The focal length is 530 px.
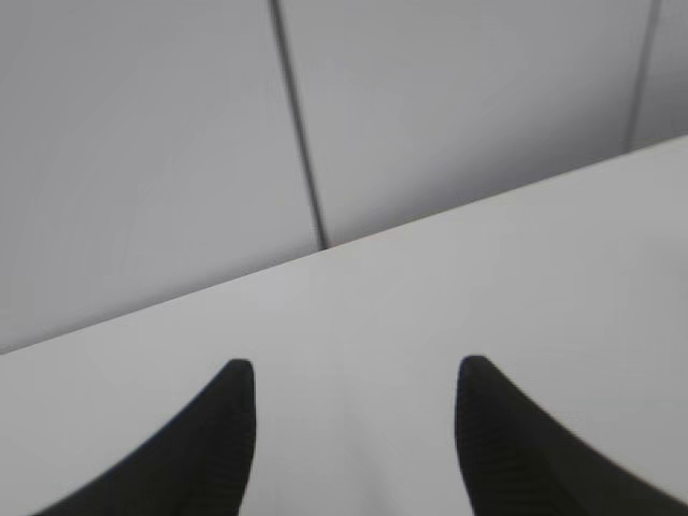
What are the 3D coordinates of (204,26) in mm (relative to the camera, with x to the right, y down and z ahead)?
(-101, -155, 386)

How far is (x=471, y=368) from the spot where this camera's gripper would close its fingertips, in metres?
0.027

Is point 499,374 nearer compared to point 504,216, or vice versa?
point 499,374

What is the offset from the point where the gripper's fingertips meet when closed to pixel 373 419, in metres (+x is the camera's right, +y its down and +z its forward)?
(0.014, 0.068, 0.186)

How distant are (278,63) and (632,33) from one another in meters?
0.361

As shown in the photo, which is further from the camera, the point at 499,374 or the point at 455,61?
the point at 455,61

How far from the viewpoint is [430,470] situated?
276mm

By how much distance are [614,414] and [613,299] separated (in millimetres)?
92

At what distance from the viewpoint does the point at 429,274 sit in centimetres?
40.0

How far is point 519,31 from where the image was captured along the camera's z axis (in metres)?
0.483

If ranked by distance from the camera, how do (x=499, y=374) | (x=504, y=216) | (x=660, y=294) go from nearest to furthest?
(x=499, y=374), (x=660, y=294), (x=504, y=216)

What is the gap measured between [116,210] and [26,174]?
0.220 ft

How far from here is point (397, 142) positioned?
493 millimetres

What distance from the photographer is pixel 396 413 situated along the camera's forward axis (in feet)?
1.008

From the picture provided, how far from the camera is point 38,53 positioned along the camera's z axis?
0.360 meters

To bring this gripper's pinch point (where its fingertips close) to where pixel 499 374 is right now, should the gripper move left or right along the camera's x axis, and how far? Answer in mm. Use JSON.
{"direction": "right", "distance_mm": 28}

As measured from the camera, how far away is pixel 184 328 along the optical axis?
39.9 centimetres

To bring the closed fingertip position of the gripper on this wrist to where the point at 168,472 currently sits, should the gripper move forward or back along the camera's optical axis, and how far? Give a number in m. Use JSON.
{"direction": "back", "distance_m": 0.044}

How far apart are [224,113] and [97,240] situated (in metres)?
0.149

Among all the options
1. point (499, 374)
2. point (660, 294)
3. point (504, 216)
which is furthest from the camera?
point (504, 216)

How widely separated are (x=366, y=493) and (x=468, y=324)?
0.132 metres

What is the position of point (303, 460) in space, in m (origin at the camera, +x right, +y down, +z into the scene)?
(-0.022, 0.121, 0.293)

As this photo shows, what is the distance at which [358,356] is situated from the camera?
34.7cm

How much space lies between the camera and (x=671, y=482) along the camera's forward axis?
252 millimetres

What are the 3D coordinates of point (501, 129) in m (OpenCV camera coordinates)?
(0.157, -0.111, 0.530)

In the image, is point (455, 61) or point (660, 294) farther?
point (455, 61)

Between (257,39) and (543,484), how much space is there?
390mm
